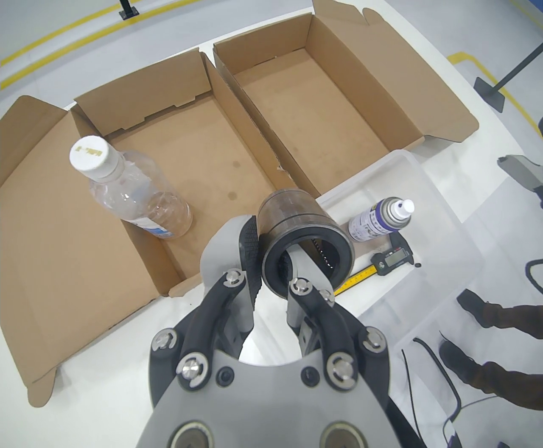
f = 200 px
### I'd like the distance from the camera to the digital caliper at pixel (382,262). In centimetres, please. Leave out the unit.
32.2

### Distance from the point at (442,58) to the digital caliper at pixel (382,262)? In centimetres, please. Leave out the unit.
57.0

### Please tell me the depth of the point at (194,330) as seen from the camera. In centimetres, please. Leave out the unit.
7.2

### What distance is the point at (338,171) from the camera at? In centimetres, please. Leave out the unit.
36.2

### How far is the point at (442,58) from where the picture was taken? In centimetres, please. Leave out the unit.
46.0

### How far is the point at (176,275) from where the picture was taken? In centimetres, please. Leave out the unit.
29.3

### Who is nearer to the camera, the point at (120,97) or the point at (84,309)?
point at (84,309)

